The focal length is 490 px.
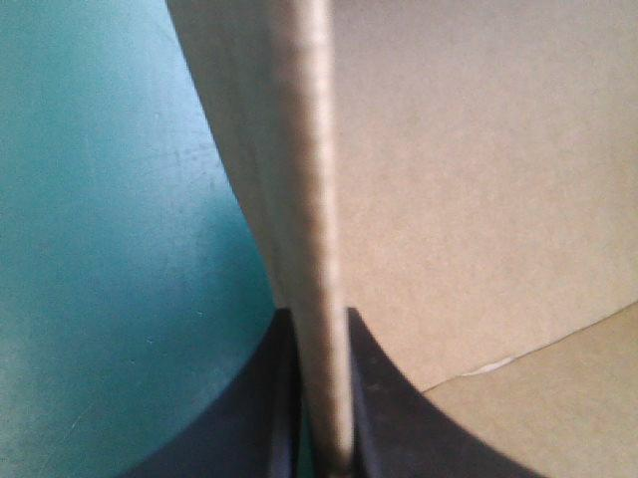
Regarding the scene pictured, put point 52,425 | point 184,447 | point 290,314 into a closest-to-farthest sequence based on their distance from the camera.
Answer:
1. point 184,447
2. point 290,314
3. point 52,425

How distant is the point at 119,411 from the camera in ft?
0.876

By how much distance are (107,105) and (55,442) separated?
0.186 m

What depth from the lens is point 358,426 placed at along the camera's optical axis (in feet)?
0.234

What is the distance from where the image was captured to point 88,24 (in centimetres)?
29.5

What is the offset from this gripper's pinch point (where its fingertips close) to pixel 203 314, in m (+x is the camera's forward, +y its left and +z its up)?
(0.164, 0.066, -0.026)

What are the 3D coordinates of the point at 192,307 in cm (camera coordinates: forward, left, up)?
(28.4, 7.0, -5.3)

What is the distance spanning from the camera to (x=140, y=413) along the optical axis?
0.269 meters

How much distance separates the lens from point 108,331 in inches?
10.69

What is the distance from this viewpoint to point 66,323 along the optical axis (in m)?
0.267

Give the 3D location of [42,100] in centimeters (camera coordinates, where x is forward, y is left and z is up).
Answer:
(28.2, 15.4, 6.5)

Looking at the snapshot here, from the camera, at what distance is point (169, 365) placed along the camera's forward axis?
10.86 inches

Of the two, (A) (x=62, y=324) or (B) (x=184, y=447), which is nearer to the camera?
(B) (x=184, y=447)

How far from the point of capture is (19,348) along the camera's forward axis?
0.853 feet

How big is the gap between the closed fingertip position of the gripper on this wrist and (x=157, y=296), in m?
0.185

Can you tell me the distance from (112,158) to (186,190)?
0.045 meters

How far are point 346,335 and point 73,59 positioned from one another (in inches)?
10.47

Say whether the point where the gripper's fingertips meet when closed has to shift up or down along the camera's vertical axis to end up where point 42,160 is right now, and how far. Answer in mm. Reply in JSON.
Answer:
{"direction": "up", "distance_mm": 62}

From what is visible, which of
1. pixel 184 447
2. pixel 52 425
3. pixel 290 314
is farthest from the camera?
pixel 52 425

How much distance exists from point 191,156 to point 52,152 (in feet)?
0.247

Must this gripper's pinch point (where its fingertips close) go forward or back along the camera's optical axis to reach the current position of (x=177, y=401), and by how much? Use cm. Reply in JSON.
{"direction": "forward", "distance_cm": 15.4}

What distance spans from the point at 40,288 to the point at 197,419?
0.765 ft

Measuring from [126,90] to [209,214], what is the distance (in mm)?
89

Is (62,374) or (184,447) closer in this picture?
(184,447)

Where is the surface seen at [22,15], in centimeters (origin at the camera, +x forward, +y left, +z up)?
(28.7, 16.8, 11.5)

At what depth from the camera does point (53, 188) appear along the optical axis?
276mm
